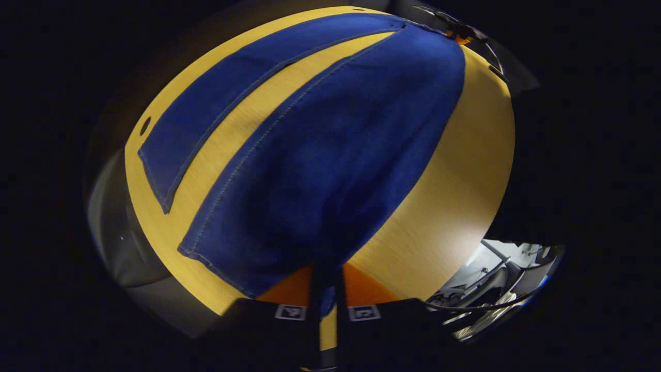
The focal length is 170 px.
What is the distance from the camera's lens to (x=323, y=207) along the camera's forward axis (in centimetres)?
11.5

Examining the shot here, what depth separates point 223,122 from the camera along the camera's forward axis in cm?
11.2

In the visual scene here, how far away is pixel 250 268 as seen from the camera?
110mm

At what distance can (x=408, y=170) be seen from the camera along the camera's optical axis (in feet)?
0.379

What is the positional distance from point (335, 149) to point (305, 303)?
0.111m

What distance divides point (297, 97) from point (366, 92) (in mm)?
57

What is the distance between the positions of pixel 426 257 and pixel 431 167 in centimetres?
9.2

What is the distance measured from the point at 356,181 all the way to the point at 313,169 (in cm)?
3.2

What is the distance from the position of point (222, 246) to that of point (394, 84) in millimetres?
220

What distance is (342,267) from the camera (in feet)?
0.356

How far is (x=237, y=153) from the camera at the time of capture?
0.111 metres

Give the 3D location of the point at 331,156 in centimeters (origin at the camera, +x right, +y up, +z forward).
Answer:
(0.1, 2.6, 11.3)

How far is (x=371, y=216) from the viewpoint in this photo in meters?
0.114

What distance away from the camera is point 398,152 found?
114mm

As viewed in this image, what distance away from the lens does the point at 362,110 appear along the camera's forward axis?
0.113 m

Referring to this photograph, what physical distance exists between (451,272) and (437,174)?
126mm

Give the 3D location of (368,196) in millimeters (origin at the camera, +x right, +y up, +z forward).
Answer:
(27, -5, 114)

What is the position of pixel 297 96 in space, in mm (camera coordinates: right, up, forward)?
(-26, 85, 112)
